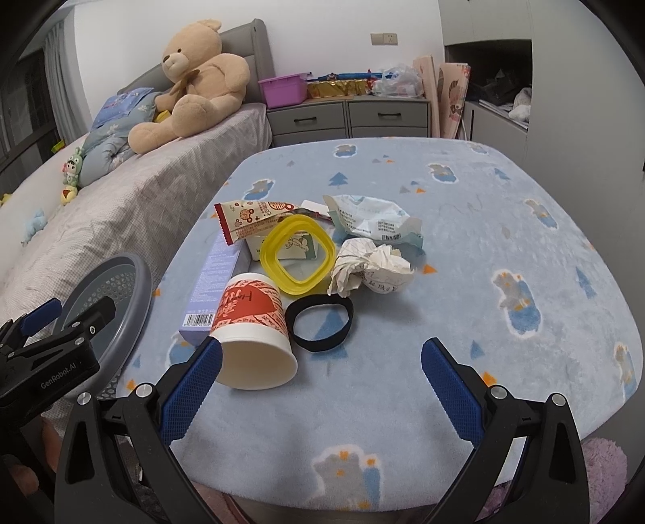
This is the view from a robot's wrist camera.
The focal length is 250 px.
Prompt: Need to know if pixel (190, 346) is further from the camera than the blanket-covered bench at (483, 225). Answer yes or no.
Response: no

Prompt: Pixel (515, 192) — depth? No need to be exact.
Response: 14 inches

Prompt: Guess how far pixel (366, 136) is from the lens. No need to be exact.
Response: 50 inches

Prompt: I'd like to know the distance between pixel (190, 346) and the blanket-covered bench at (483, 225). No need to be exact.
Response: 16 inches

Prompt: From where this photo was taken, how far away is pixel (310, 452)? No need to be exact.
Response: 6 inches

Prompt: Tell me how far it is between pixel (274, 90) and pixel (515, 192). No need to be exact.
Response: 52 inches

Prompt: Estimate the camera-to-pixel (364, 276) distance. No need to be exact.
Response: 8 inches

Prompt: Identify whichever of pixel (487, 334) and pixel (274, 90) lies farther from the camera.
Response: pixel (274, 90)

